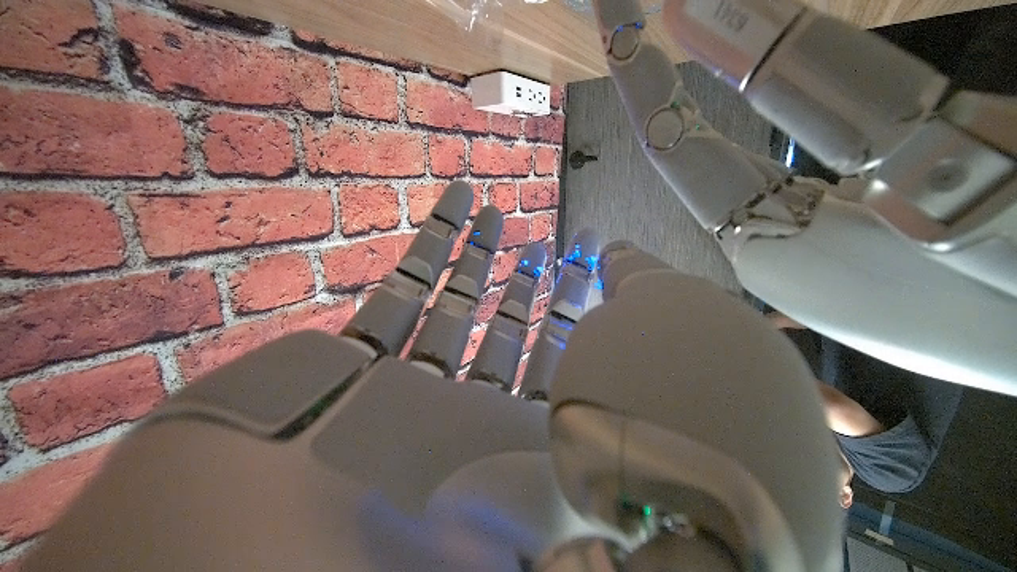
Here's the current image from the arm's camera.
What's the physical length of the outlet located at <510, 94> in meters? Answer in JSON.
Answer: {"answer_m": 0.140}
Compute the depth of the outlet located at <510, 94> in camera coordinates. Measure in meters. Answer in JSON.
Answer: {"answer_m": 0.569}
